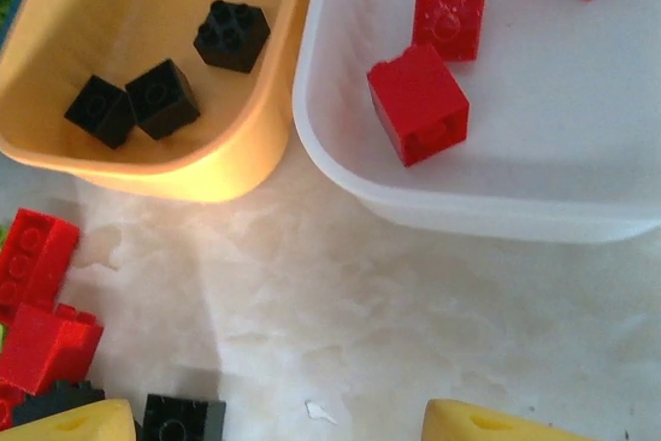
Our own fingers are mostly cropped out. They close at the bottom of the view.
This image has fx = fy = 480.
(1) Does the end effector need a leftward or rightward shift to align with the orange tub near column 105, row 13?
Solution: left
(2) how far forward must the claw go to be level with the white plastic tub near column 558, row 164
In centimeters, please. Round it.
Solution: about 14 cm
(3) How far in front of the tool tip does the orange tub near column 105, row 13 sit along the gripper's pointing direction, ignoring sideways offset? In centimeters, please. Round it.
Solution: about 27 cm
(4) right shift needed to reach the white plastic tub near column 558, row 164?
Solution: yes
